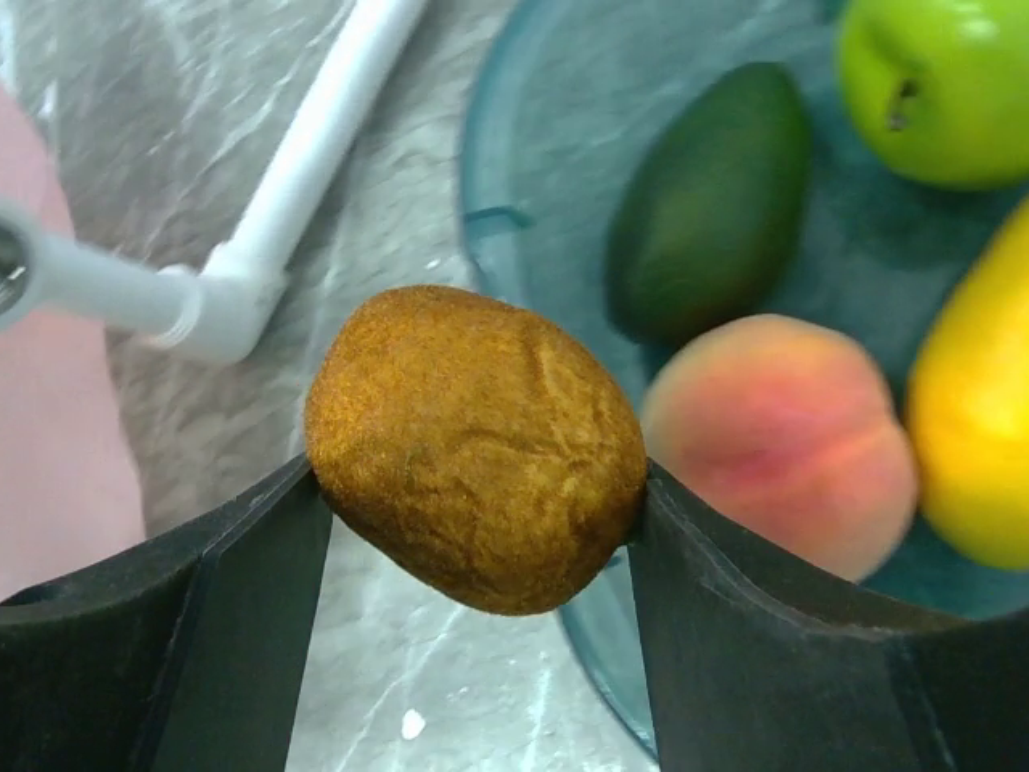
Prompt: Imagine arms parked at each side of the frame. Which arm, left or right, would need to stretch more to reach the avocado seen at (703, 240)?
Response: left

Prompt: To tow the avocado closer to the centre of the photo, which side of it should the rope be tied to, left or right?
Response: left

